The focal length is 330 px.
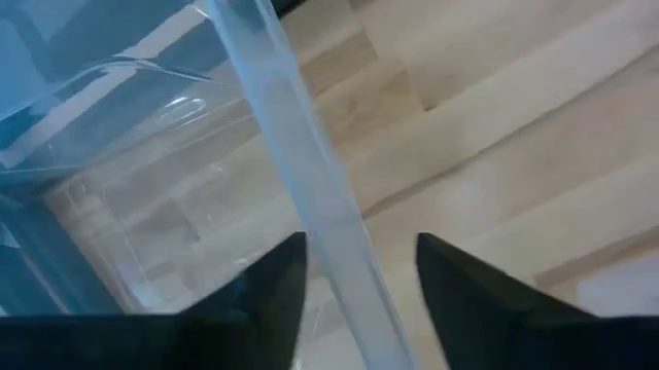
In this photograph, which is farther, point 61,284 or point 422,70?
point 61,284

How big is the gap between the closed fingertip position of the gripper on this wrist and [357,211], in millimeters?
118

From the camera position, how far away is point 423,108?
20.6 cm

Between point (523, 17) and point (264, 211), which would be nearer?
point (523, 17)

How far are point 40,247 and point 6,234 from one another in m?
0.023

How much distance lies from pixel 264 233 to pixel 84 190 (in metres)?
0.147

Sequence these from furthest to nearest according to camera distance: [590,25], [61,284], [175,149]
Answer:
[61,284] → [175,149] → [590,25]

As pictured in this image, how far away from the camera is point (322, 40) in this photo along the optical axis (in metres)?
0.205

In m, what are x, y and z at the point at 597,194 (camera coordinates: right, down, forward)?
(0.163, 0.004, 0.203)

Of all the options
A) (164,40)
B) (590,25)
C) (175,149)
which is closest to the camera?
(590,25)

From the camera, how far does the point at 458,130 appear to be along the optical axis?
206 millimetres

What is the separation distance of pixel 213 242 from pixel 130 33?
15.3 centimetres

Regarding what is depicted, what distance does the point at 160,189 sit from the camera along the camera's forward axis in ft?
0.808

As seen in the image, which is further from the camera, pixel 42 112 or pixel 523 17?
pixel 42 112

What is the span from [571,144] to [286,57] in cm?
18.2

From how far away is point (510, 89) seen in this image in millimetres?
197

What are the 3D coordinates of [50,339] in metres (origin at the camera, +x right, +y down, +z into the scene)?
(-0.030, 0.016, 0.036)

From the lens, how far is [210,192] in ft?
0.790

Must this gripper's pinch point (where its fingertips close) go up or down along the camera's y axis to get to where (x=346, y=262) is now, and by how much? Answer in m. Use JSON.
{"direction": "down", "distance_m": 0.034}

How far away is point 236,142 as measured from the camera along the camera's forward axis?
0.229m

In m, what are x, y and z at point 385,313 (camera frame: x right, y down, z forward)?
(0.039, 0.092, 0.242)

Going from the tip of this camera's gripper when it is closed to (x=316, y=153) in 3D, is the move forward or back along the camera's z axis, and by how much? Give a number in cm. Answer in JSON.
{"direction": "forward", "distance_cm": 11.3}

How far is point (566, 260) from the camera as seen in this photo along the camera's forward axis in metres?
0.215

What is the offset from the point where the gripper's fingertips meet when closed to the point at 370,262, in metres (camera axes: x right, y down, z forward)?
(0.016, 0.033, 0.125)

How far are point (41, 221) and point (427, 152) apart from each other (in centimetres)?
29.6

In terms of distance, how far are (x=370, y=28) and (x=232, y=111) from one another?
0.339 feet

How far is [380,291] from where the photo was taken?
239 mm
